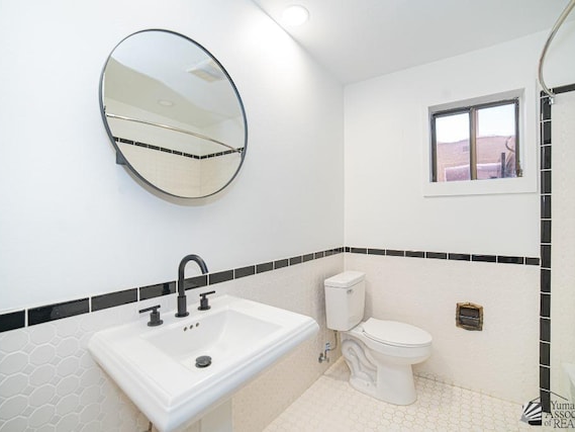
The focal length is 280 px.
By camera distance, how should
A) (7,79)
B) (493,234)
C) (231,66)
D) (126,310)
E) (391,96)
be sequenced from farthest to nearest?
(391,96)
(493,234)
(231,66)
(126,310)
(7,79)

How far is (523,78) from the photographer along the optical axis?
1816 mm

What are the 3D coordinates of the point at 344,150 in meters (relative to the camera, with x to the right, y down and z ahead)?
(0.51, -0.59, 2.49)

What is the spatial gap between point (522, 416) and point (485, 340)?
0.44 meters

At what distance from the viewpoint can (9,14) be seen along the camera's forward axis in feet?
2.58

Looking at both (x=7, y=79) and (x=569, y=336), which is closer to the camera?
(x=7, y=79)

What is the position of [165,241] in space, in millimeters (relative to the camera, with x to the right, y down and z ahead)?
(-495, 102, 1141)

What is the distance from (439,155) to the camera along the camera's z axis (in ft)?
7.25

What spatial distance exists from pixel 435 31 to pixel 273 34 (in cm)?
105

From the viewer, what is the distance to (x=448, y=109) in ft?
7.12

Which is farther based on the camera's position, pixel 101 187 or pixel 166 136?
pixel 166 136

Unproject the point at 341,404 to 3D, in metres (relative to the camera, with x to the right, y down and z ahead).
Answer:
(0.35, 1.23, 1.82)

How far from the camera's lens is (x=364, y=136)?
7.86 ft

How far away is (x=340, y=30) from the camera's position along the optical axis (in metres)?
1.78

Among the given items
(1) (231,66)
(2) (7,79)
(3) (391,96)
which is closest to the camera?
(2) (7,79)

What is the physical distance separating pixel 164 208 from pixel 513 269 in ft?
7.08

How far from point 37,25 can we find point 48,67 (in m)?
0.11

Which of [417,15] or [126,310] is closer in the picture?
[126,310]

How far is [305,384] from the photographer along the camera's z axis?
6.40ft

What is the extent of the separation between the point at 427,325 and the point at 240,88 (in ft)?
6.90

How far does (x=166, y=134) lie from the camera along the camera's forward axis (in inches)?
45.8

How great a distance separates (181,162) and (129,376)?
81 centimetres

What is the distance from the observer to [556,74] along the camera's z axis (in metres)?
1.69
